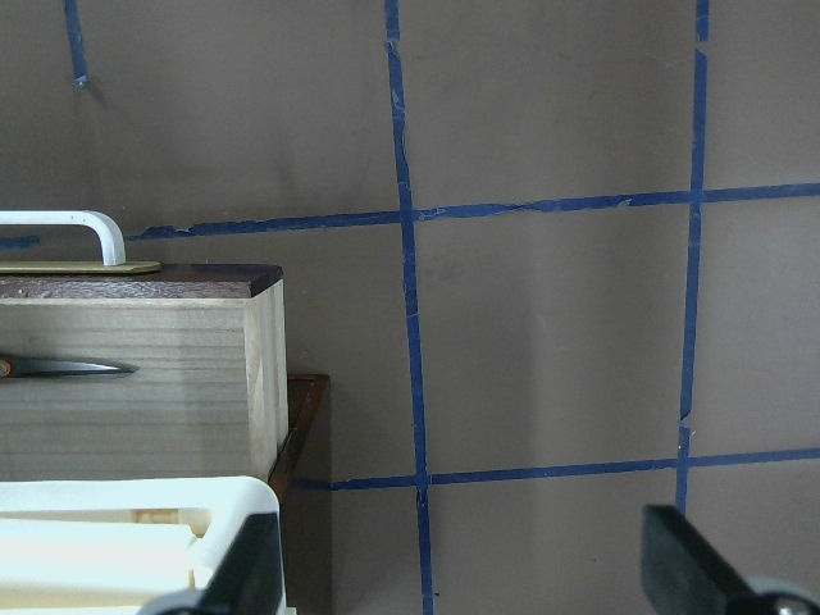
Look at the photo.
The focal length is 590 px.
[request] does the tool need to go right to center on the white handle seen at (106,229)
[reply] No
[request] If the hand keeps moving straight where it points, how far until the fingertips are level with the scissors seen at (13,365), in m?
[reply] Approximately 0.22 meters.
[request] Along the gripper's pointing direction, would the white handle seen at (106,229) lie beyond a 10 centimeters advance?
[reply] Yes
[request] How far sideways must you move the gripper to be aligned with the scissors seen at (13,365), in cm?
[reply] 27 centimeters left, more or less.
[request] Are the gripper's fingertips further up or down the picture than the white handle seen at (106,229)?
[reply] The gripper's fingertips are further down in the picture.
